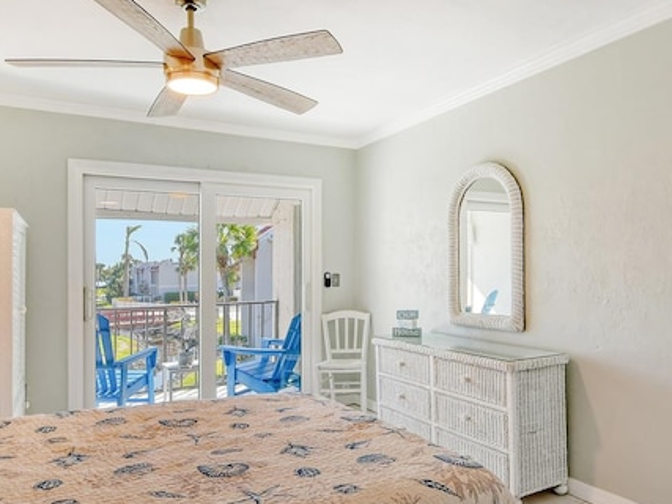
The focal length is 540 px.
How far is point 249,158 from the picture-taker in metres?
4.55

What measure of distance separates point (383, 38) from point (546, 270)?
5.16 ft

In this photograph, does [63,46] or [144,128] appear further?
[144,128]

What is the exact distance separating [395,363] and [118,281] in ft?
7.10

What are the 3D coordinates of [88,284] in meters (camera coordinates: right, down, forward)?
(-1.78, 0.24, 4.01)

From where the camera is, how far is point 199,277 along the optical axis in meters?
4.33

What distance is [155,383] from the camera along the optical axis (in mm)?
4312

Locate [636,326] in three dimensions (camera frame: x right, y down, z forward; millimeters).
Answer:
(1480, 368, 2537)

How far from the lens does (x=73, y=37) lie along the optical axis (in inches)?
112

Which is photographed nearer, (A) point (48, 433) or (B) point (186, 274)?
(A) point (48, 433)

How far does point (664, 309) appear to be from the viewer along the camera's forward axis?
241 centimetres

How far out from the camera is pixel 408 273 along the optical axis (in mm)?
4264

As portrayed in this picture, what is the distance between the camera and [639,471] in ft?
8.23

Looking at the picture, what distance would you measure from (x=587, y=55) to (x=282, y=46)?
68.4 inches

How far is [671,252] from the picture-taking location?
239 cm

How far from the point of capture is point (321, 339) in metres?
4.76

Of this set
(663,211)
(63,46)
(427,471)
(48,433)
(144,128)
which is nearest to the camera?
(427,471)

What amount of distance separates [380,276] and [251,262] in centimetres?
110

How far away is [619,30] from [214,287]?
10.7ft

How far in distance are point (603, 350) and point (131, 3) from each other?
260 cm

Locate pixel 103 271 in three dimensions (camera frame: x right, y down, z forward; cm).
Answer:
(-171, 15, 409)

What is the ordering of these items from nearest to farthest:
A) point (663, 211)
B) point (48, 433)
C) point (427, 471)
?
point (427, 471) → point (48, 433) → point (663, 211)

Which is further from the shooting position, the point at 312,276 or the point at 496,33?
the point at 312,276
